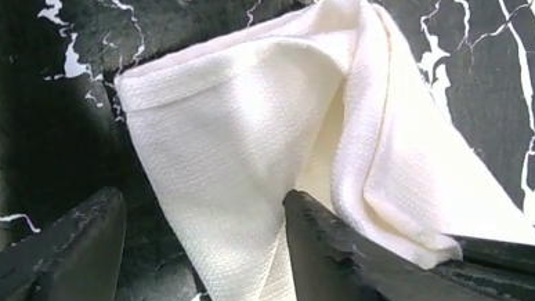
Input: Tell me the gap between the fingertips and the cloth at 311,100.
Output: 4.1 centimetres, roughly.
